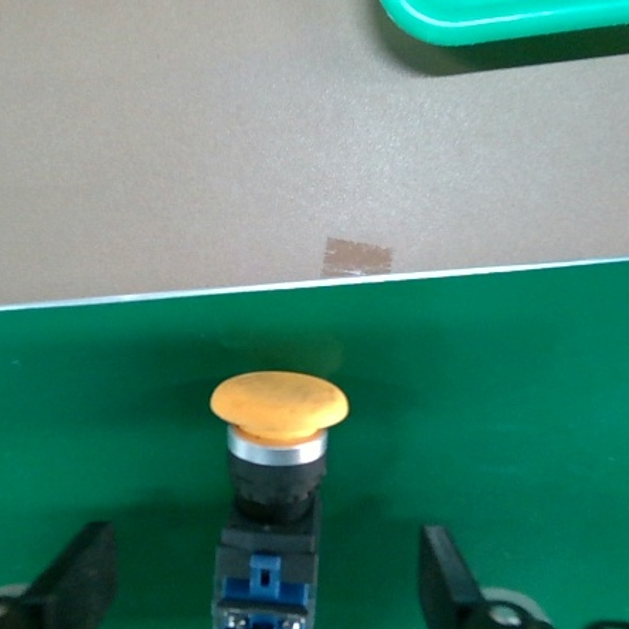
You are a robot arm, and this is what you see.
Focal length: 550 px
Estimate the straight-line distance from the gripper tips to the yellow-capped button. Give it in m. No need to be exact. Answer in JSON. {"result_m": 0.04}
